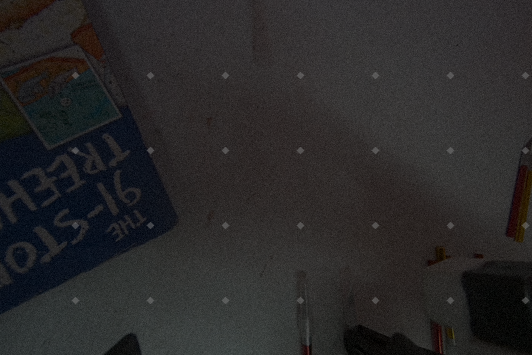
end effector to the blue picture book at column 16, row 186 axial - 5 cm
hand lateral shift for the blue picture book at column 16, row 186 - left 11 cm
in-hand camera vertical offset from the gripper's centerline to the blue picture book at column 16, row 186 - up 4 cm
